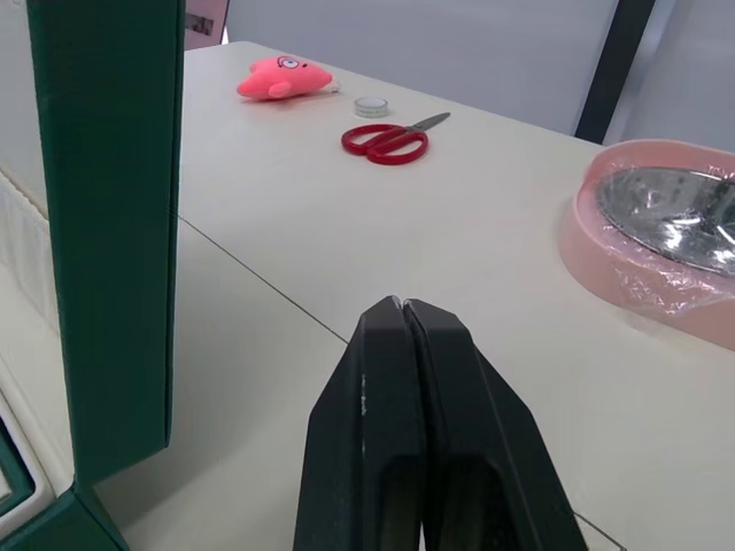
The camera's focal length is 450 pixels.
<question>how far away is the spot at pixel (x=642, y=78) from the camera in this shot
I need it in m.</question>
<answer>0.840 metres</answer>
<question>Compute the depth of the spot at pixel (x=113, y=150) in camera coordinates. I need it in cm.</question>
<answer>8.6 centimetres</answer>
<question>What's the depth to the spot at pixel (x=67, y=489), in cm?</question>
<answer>12.3 centimetres</answer>
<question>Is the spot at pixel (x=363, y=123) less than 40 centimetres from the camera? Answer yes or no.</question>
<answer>no</answer>
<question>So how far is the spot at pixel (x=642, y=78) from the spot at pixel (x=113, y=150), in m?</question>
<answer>1.019 metres</answer>
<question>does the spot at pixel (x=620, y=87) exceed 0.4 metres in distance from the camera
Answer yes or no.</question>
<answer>yes</answer>
